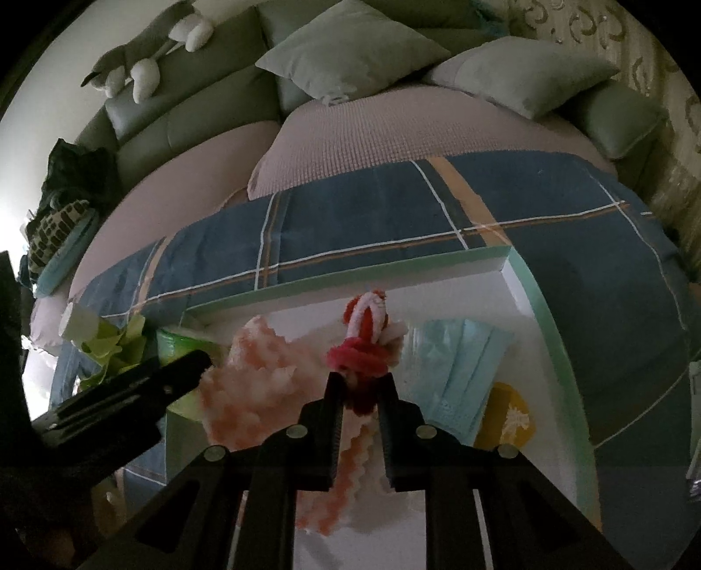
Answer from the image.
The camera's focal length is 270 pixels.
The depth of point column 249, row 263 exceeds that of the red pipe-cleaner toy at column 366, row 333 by 15.5 cm.
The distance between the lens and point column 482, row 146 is 32.8 cm.
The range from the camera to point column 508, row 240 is 21.5 cm.
